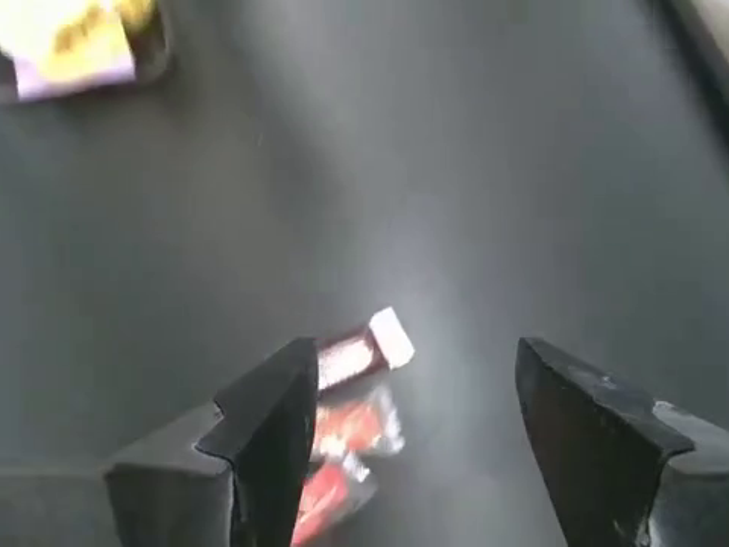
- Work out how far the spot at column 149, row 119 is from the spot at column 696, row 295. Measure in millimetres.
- 394 mm or so.
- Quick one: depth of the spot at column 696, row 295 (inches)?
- Roughly 12.7 in.
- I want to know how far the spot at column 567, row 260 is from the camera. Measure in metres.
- 0.327 m or so.
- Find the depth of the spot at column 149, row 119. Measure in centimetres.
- About 35.1 cm.
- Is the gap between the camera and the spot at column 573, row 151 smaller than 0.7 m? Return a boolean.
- True
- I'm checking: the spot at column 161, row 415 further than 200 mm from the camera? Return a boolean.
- True
